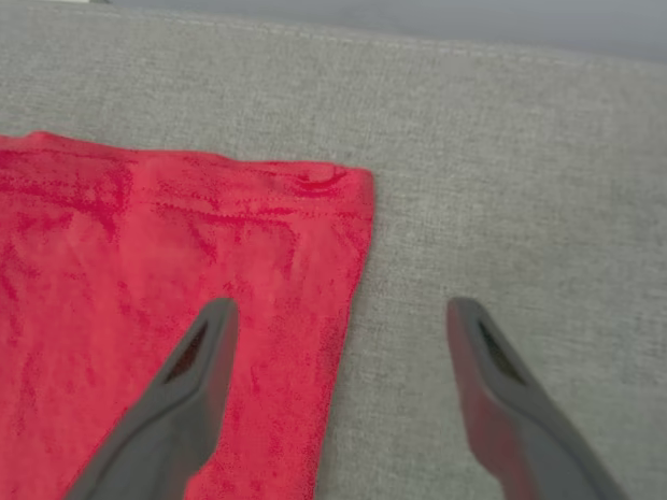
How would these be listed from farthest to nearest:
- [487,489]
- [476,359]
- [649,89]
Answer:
[649,89] → [487,489] → [476,359]

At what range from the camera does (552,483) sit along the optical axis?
68 millimetres

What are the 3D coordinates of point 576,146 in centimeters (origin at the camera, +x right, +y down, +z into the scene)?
(9.1, -3.9, 19.8)

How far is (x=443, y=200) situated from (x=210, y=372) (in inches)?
5.02

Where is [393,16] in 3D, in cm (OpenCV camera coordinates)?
(4.2, -16.6, 38.3)

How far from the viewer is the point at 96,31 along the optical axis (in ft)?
0.77

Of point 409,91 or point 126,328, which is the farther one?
point 409,91

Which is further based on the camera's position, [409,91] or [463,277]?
[409,91]

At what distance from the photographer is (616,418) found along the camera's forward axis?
0.16 m

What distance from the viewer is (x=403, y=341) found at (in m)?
0.17

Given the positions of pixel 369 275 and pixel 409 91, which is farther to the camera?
pixel 409 91

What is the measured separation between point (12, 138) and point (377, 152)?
0.15 meters

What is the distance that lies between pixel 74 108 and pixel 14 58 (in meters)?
0.04

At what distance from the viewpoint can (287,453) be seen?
0.536 feet

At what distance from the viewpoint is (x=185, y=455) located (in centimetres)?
7.7

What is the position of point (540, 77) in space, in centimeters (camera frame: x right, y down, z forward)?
(8.1, -6.7, 20.9)

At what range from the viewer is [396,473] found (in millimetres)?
159

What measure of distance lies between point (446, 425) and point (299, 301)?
2.49 inches

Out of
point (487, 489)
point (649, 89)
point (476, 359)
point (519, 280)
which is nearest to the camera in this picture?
point (476, 359)

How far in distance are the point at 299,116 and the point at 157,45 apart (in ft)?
0.24

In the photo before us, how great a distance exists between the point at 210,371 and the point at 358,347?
0.306 ft

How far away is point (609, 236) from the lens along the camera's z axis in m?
0.18

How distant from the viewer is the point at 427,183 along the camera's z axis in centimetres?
19.5
